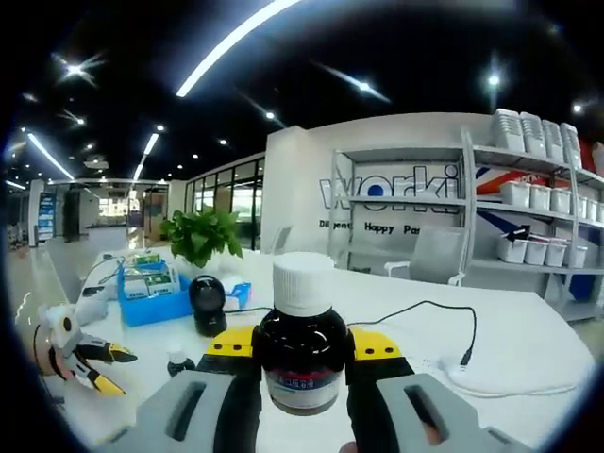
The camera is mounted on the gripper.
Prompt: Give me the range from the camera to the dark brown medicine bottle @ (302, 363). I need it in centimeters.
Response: 7.3

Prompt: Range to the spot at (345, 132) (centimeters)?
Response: 270.3

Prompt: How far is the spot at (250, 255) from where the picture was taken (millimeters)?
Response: 1304

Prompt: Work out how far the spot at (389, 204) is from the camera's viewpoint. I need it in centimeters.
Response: 240.2

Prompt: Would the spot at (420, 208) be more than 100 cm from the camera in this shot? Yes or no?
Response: Yes.

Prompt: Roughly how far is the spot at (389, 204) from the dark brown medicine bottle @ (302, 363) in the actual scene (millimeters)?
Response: 2575

